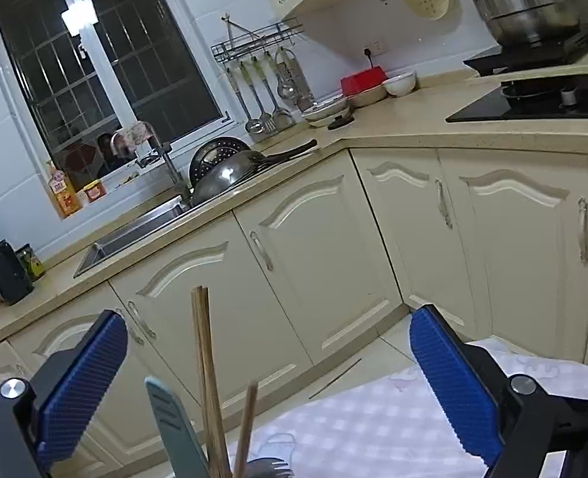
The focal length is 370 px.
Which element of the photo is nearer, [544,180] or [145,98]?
[544,180]

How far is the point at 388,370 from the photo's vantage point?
125.6 centimetres

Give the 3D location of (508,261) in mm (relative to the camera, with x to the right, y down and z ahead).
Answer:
(518, 64, 775)

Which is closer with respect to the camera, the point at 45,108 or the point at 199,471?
the point at 199,471

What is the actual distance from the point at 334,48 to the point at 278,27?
1.025 ft

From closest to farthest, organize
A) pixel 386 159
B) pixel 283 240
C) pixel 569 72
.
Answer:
pixel 569 72 < pixel 386 159 < pixel 283 240

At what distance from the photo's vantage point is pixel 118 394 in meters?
1.053

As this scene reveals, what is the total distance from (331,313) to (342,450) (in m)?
1.006

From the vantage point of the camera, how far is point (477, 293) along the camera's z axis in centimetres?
95.7

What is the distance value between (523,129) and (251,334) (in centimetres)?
98.9

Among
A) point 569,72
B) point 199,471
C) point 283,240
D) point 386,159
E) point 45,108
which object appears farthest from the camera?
point 45,108

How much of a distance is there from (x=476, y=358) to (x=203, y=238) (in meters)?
1.022

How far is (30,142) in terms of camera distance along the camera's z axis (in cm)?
127.8

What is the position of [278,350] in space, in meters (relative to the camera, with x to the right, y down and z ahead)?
(-0.050, 0.390, 1.248)

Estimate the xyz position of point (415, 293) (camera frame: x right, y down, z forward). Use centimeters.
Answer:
(45.2, 20.5, 131.0)

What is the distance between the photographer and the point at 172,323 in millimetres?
1074

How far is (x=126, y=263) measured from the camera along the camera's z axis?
982 millimetres

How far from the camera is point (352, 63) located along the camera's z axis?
1728 mm

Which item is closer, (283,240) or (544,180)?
(544,180)

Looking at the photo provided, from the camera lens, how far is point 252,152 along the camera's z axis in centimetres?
123.6

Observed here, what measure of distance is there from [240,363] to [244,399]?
6.38 inches

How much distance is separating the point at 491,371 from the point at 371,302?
1328 mm

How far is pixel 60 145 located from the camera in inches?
54.58
